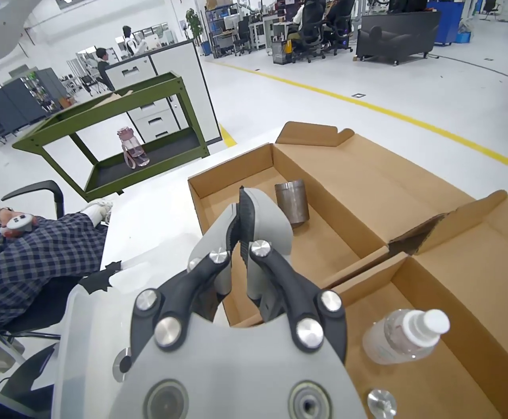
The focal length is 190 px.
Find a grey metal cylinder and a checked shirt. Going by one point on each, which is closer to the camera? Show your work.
Grey metal cylinder: pixel (292, 202), depth: about 32.2 cm
Checked shirt: pixel (44, 253), depth: about 41.6 cm
Compare the depths: 32.2 < 41.6
Answer: grey metal cylinder
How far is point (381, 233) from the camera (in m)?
0.234
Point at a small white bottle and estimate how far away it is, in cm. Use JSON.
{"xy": [403, 338], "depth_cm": 13.4}
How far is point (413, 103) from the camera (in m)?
1.745
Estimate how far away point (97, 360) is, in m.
0.240
